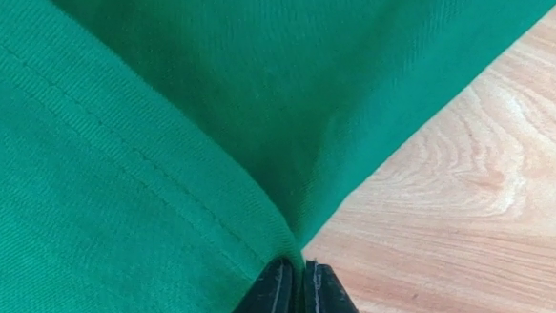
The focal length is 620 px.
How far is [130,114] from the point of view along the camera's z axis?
152 millimetres

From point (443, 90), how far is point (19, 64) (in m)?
0.107

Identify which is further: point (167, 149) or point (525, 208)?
point (525, 208)

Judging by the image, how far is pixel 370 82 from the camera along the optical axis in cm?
16.1

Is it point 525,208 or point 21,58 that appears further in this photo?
point 525,208

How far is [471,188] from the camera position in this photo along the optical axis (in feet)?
0.629

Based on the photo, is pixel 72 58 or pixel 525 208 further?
pixel 525 208

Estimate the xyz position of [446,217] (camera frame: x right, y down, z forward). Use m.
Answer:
(0.054, 0.019, 0.194)

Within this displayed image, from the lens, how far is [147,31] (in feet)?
0.514

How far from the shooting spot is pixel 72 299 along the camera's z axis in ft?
0.524

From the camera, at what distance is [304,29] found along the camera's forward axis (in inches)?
6.40

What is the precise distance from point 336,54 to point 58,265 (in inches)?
3.55

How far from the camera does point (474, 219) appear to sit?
19.6 centimetres

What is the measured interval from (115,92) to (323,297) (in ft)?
0.242

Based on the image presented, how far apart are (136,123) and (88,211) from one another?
25mm

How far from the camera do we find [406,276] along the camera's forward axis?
0.650 ft

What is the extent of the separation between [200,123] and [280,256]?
0.141 ft

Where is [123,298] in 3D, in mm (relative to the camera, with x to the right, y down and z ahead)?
(-40, 37, 159)

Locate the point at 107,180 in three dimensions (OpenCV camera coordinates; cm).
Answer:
(-4.2, 0.6, 15.2)

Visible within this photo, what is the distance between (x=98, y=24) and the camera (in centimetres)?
15.4

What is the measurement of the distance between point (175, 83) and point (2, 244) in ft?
0.197
